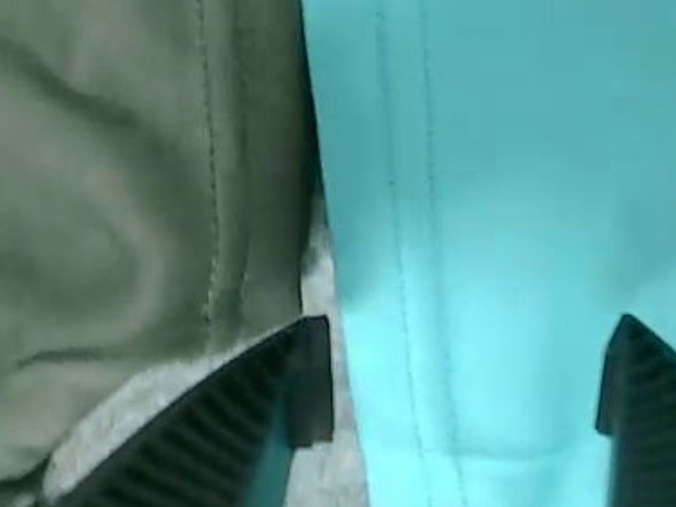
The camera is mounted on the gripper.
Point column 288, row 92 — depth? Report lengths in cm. 13.5cm
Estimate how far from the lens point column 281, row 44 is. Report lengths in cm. 13.1cm
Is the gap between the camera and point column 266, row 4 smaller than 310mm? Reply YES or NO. YES
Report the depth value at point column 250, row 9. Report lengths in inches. 5.0in
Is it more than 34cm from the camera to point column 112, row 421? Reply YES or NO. NO
